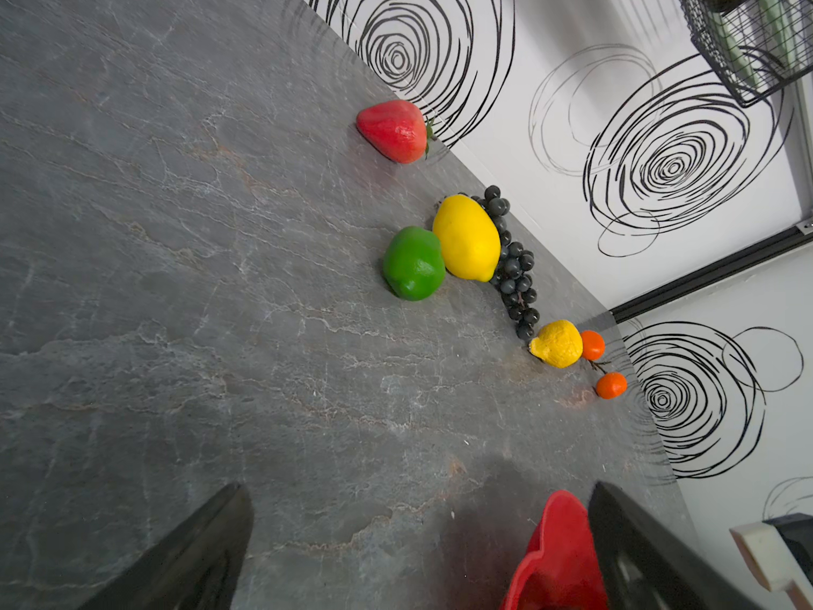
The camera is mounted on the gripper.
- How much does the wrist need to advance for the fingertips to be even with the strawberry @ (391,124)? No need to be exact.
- 33 cm
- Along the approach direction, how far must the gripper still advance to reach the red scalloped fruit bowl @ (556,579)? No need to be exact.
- 9 cm
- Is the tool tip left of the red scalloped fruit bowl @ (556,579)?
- yes
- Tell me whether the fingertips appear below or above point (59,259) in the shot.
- below
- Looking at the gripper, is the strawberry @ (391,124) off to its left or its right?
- left
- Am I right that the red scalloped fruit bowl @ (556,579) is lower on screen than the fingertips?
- yes
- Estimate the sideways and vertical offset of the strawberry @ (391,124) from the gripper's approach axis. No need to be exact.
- left: 3 cm and up: 7 cm
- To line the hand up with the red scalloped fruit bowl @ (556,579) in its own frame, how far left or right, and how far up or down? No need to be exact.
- right: 10 cm and down: 22 cm
